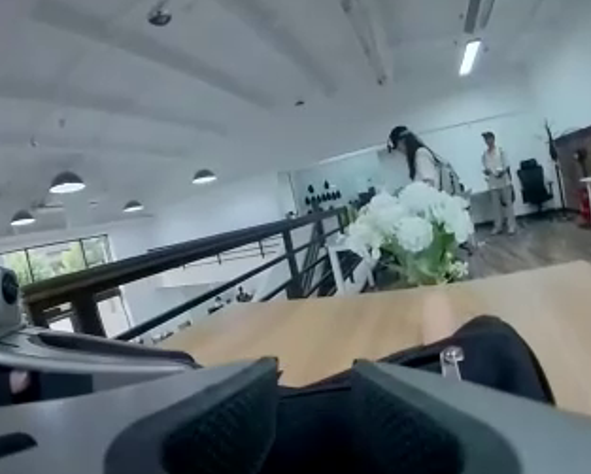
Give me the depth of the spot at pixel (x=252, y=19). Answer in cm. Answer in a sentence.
The camera is separated from the spot at pixel (x=252, y=19) by 299.9 centimeters.

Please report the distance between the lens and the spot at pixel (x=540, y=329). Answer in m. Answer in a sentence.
From where the picture was taken, the spot at pixel (x=540, y=329) is about 0.385 meters away.

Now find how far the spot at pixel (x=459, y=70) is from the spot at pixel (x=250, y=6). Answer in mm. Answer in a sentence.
The actual distance between the spot at pixel (x=250, y=6) and the spot at pixel (x=459, y=70) is close to 3492 millimeters.

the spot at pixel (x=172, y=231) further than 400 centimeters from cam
yes

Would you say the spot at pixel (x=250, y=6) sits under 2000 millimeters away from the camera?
no

